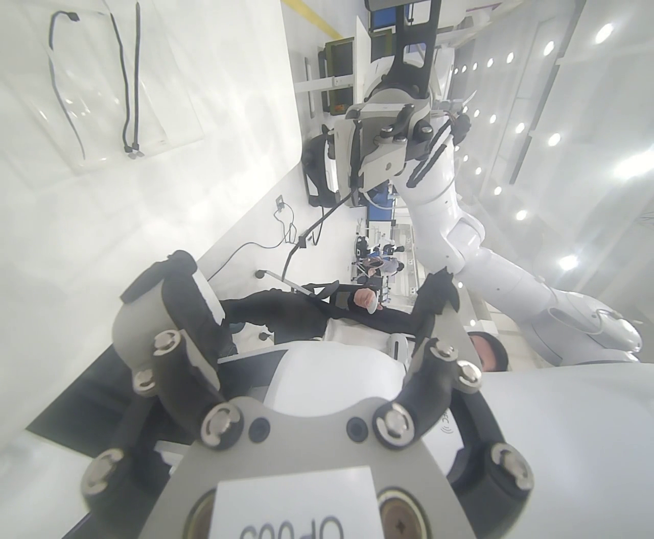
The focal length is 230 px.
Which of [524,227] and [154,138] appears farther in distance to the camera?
[524,227]

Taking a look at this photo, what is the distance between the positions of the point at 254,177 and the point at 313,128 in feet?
7.77

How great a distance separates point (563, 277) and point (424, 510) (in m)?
5.75

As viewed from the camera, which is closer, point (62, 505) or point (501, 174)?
point (62, 505)

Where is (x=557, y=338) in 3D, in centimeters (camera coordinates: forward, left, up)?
(39.6, -42.3, -12.3)

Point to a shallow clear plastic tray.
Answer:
(166,97)

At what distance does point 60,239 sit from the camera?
0.16m

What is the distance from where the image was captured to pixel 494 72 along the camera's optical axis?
4748 millimetres

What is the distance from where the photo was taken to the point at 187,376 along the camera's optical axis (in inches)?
2.78

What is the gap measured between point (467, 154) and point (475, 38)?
2.17 metres

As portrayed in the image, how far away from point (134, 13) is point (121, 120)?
0.304 feet

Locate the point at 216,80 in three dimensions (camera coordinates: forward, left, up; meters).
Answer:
(0.281, 0.121, 0.231)

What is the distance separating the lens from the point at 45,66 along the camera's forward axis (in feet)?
0.47

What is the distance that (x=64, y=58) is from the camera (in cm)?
15.3

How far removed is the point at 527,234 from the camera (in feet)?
14.71

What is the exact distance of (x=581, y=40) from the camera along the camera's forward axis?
3.49 m

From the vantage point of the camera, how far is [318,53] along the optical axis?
7.755 ft

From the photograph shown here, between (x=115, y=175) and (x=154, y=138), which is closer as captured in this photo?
(x=115, y=175)
